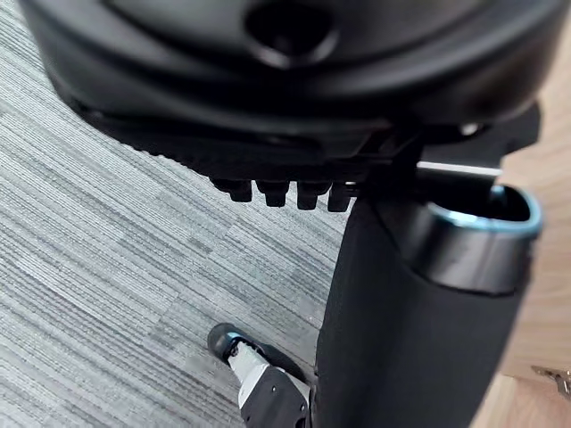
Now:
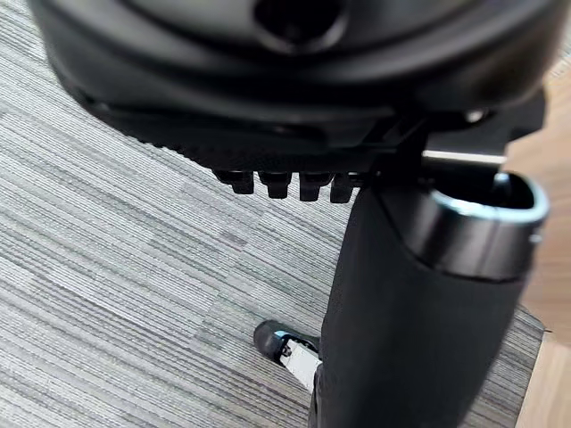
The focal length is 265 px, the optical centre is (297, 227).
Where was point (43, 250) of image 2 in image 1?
[16, 238]
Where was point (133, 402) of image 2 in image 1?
[79, 394]
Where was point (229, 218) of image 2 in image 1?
[198, 226]
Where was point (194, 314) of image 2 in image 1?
[151, 312]
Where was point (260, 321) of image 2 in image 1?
[215, 324]
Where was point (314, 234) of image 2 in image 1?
[276, 249]
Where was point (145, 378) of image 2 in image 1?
[95, 371]
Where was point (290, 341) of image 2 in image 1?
[240, 343]
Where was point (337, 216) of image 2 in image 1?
[299, 235]
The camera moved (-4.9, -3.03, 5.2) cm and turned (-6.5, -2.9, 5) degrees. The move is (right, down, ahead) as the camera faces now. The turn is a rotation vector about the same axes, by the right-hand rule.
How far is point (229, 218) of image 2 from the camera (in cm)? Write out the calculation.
Match in image 1: (198, 226)
Lens distortion: small
Without the rotation = (198, 226) rotated by (6.5, 2.9, -5) degrees = (212, 204)
Parallax in x = 212 - 229 = -17 px
Pixels from centre = 212 - 297 = -85 px
Depth = (focal length · move right - pixels from centre · move ahead) / parallax = (265 · (-4.9) - (-85) · 5.2) / (-17) = (-1298.5 - (-442)) / (-17) = -856.5 / (-17) = 50.4 cm
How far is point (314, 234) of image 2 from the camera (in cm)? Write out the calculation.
Match in image 1: (276, 249)
Lens distortion: small
Without the rotation = (276, 249) rotated by (6.5, 2.9, -5) degrees = (290, 220)
Parallax in x = 290 - 314 = -24 px
Pixels from centre = 290 - 297 = -7 px
Depth = (focal length · move right - pixels from centre · move ahead) / parallax = (265 · (-4.9) - (-7) · 5.2) / (-24) = (-1298.5 - (-36.4)) / (-24) = -1262.1 / (-24) = 52.6 cm
